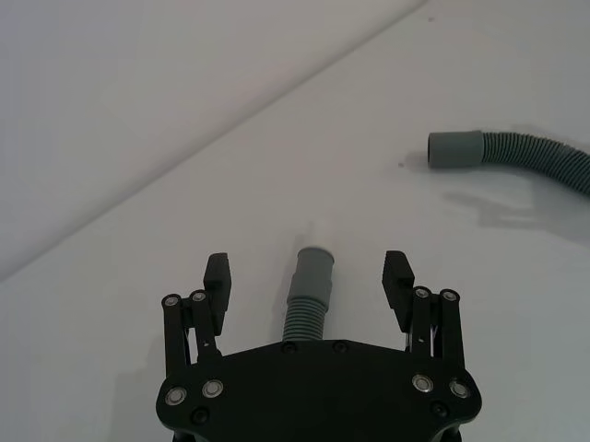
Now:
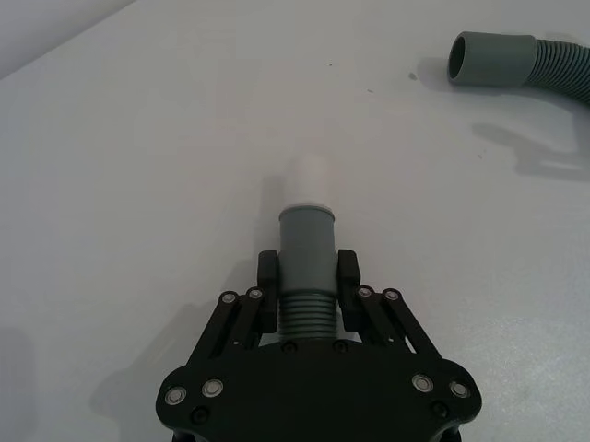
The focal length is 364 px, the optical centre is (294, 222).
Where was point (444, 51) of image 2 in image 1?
[426, 145]
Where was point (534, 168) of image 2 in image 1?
[491, 220]
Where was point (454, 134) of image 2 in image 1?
[426, 200]
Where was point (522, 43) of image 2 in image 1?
[471, 137]
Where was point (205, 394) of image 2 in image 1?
on the gripper
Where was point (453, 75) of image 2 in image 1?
[429, 161]
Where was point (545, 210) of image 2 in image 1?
[496, 248]
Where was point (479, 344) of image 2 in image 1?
hidden
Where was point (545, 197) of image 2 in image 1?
[498, 240]
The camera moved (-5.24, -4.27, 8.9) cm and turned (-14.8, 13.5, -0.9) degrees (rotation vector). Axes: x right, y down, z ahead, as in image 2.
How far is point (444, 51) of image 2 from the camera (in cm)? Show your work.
Match in image 1: (426, 145)
Lens distortion: small
Corrected for the turn = (426, 145) rotated by (14.8, -13.5, 0.9) degrees = (344, 48)
Shift in x = 344 - 444 = -100 px
Pixels from centre = 344 - 294 = 50 px
Depth = (focal length * move right - pixels from centre * move ahead) / shift = (364 * (-5.24) - 50 * 8.9) / (-100) = (-1907.36 - 445) / (-100) = -2352.36 / (-100) = 23.5 cm
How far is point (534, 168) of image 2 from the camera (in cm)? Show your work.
Match in image 1: (491, 220)
Lens distortion: small
Corrected for the turn = (491, 220) rotated by (14.8, -13.5, 0.9) degrees = (396, 130)
Shift in x = 396 - 534 = -138 px
Pixels from centre = 396 - 294 = 102 px
Depth = (focal length * move right - pixels from centre * move ahead) / shift = (364 * (-5.24) - 102 * 8.9) / (-138) = (-1907.36 - 907.8) / (-138) = -2815.16 / (-138) = 20.4 cm
